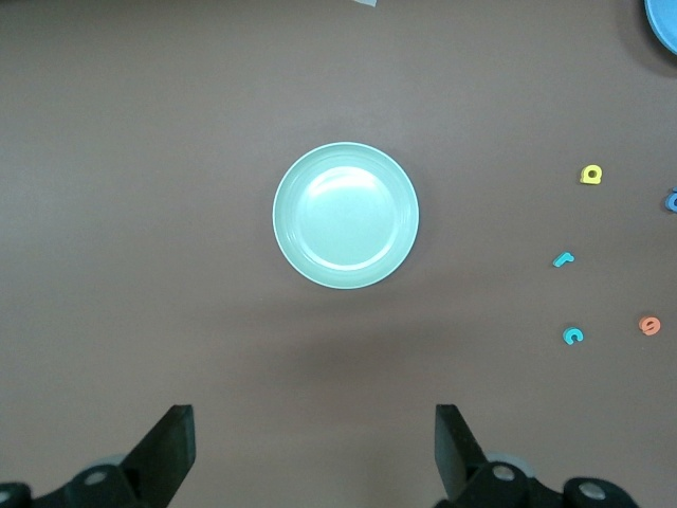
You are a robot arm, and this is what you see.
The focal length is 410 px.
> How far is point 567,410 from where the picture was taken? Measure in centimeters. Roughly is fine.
Maybe 61 centimeters.
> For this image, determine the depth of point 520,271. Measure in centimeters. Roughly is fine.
Its depth is about 58 centimeters.
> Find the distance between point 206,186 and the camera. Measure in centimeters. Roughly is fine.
Maybe 58 centimeters.
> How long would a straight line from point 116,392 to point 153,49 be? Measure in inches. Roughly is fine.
My estimate is 20 inches.
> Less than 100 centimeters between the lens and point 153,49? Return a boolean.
True
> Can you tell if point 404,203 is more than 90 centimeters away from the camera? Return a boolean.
False
